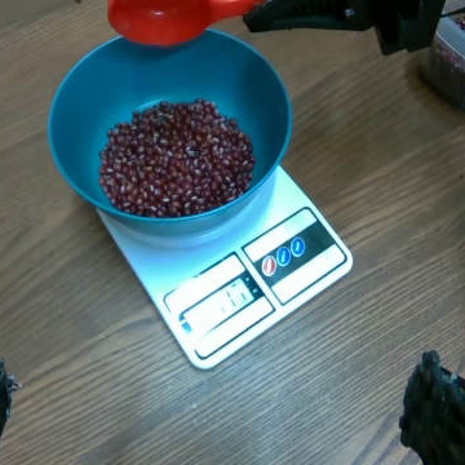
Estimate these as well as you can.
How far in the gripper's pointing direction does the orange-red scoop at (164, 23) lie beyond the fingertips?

Around 22.1 centimeters forward.

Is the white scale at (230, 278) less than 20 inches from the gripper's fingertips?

yes

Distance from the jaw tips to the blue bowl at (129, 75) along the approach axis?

Approximately 29.2 centimeters.

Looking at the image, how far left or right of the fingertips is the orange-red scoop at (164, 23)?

Close to 3.0 centimeters left.

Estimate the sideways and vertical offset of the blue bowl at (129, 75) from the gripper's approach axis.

Go 6.8 centimeters left and 3.8 centimeters up.

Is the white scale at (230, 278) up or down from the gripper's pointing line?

Shift down.

